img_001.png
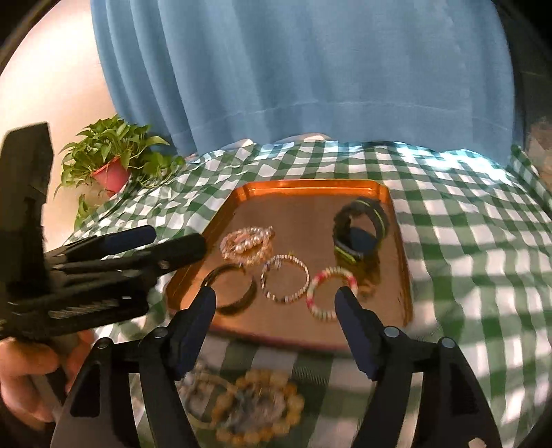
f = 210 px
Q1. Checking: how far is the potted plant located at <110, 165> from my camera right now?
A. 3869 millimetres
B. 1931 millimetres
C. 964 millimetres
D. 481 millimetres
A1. D.

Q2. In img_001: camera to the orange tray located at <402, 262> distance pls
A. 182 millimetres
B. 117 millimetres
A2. A.

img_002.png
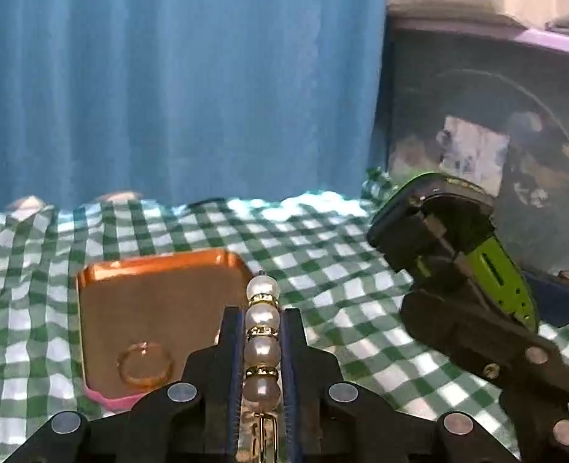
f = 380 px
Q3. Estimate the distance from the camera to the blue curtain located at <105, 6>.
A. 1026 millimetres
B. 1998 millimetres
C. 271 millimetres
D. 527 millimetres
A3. D.

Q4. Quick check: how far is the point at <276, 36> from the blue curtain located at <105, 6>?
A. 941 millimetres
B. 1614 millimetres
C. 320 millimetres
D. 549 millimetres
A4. C.

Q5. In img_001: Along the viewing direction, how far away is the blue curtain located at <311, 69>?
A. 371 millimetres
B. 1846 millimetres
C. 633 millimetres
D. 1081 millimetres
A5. A.

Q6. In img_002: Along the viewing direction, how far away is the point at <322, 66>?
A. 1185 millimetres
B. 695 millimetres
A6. B.

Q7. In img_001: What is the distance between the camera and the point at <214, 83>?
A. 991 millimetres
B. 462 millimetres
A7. B.

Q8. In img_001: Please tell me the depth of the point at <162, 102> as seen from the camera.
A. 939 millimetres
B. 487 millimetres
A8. B.

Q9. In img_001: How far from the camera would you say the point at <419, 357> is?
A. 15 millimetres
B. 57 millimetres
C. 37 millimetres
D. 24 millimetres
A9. B.

